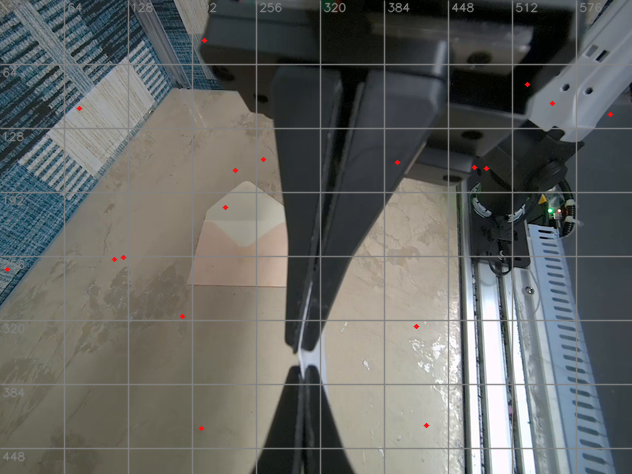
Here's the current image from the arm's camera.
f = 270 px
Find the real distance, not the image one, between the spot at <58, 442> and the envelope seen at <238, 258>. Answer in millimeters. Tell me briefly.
Looks like 306 mm.
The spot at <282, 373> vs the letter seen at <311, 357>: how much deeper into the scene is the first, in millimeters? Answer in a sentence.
My estimate is 251 mm.
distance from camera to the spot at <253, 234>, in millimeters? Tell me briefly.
Estimated at 448 mm.
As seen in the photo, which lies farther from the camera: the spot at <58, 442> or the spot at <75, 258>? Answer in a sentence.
That's the spot at <75, 258>.
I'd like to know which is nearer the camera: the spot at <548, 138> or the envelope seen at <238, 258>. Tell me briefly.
Going with the spot at <548, 138>.
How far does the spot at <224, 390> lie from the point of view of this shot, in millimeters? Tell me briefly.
339 mm, roughly.
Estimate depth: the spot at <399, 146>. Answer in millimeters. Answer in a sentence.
It's 69 mm away.
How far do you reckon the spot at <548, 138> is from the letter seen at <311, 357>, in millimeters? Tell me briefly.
About 340 mm.
